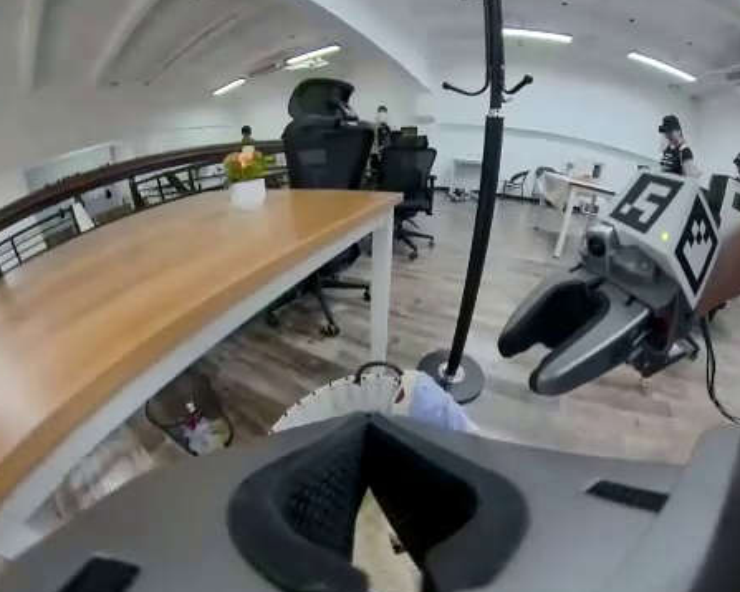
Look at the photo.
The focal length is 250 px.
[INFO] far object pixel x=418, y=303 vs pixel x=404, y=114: pixel x=404, y=114
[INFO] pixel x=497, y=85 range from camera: 1.6 ft
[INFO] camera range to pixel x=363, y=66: 13.8 ft
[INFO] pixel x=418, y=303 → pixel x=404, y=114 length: 16.2 ft
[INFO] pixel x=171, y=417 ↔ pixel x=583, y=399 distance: 5.3 ft
